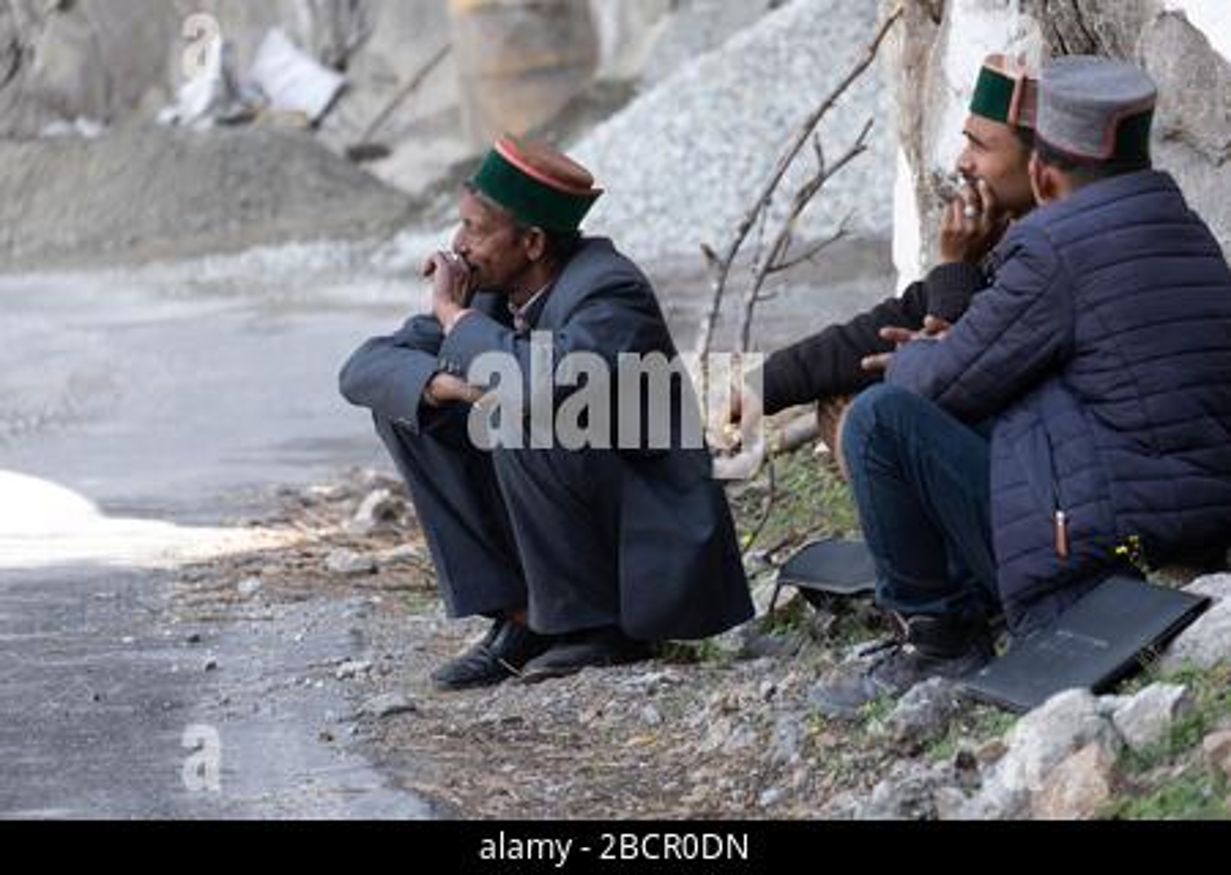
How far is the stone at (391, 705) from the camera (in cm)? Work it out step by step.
Edges: (359, 711), (414, 701)
True size ~ 12.6 cm
Size in the image = sqrt((414 - 359)**2 + (711 - 701)**2) = 56 px
Focal length ~ 5650 px
Distance = focal length * true size / size in the image = 5650 * 12.6 / 56 = 1271.2 cm
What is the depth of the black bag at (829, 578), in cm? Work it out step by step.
Edges: (775, 578), (875, 572)
True size ~ 23.1 cm
Size in the image = sqrt((875 - 775)**2 + (578 - 572)**2) = 100 px
Distance = focal length * true size / size in the image = 5650 * 23.1 / 100 = 1305.2 cm
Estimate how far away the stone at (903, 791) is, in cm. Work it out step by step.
Edges: (852, 817), (954, 770)
True size ~ 19.5 cm
Size in the image = sqrt((954 - 852)**2 + (817 - 770)**2) = 112 px
Distance = focal length * true size / size in the image = 5650 * 19.5 / 112 = 983.7 cm
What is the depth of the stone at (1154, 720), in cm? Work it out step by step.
Edges: (1111, 713), (1178, 713)
True size ~ 11.7 cm
Size in the image = 1178 - 1111 = 67 px
Distance = focal length * true size / size in the image = 5650 * 11.7 / 67 = 986.6 cm
